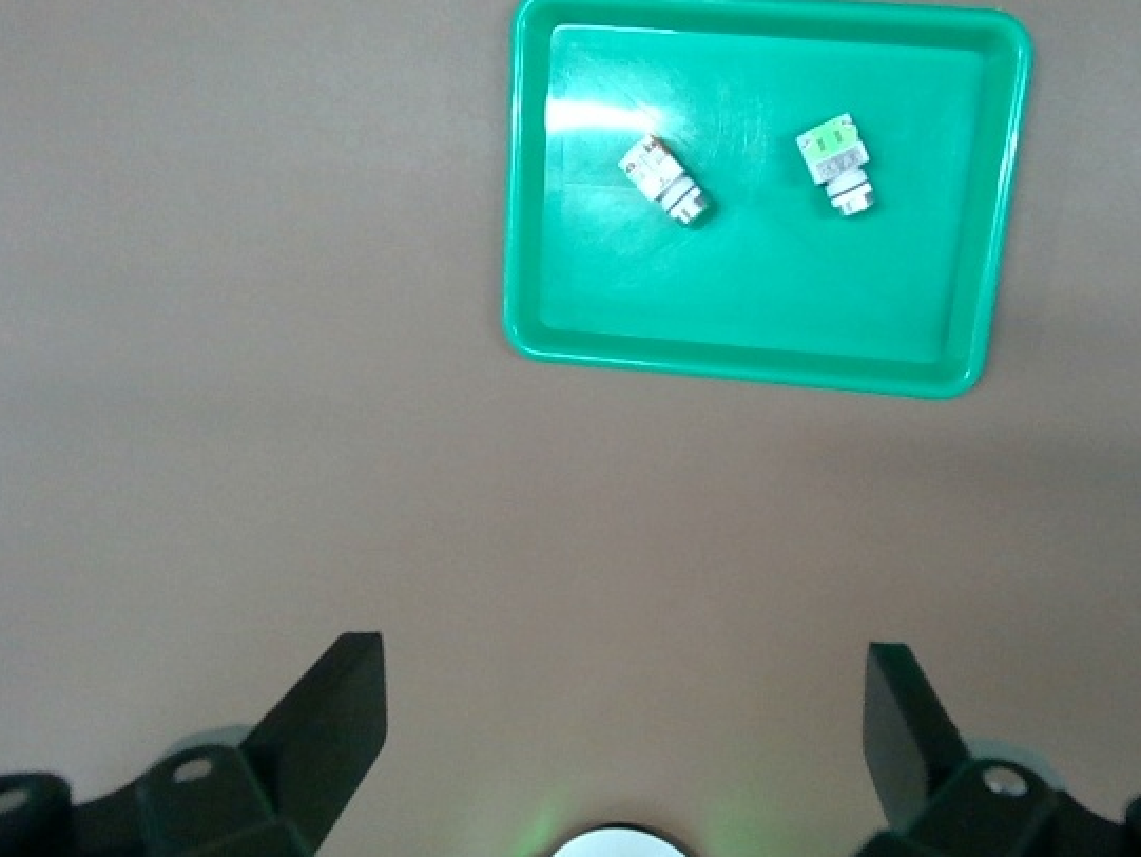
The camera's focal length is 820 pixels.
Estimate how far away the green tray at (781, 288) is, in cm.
55.1
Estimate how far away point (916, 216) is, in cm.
56.4
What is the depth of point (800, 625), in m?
0.639
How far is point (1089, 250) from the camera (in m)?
0.559
